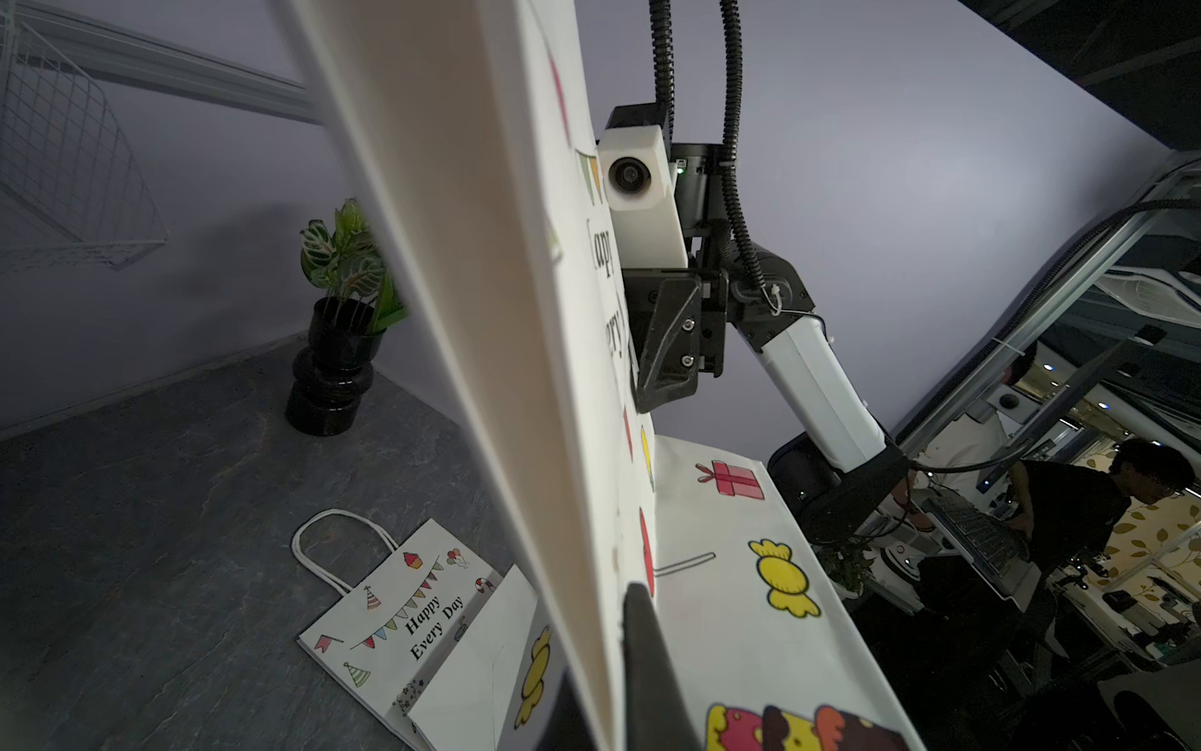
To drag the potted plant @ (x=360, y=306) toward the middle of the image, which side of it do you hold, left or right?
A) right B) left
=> A)
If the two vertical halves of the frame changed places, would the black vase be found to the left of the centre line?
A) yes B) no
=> B)
